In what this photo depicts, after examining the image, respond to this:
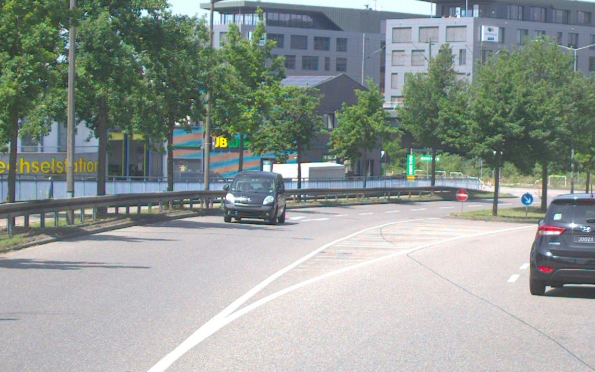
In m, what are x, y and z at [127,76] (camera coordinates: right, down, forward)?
(-4.91, -3.14, 51.89)

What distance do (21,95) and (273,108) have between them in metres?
40.2

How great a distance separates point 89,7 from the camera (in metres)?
46.1

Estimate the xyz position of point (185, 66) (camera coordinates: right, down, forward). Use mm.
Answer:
(-3431, -3636, 54859)

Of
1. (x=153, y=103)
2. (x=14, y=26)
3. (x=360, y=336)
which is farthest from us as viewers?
(x=153, y=103)

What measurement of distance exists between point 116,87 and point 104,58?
1036 mm

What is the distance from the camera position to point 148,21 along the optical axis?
5287 centimetres

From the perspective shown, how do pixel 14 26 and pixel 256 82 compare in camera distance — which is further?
pixel 256 82

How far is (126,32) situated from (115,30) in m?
0.33

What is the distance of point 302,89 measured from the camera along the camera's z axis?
77.9m

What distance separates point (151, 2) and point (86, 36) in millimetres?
6941

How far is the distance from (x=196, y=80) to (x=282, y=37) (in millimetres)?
23479

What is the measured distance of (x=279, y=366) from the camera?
592 inches

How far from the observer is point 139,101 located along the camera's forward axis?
54637 mm

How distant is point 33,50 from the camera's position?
41593mm

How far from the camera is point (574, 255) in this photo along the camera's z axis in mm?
26169

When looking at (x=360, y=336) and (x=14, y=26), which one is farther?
(x=14, y=26)

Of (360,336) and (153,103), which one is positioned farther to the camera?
(153,103)

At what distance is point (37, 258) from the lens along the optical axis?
31.3 metres

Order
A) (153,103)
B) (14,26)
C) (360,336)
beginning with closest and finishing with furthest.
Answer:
(360,336)
(14,26)
(153,103)

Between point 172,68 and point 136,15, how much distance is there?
2481mm

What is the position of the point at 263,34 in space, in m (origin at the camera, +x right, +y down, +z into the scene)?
(-1.49, -6.50, 77.68)

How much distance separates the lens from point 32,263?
2974 centimetres
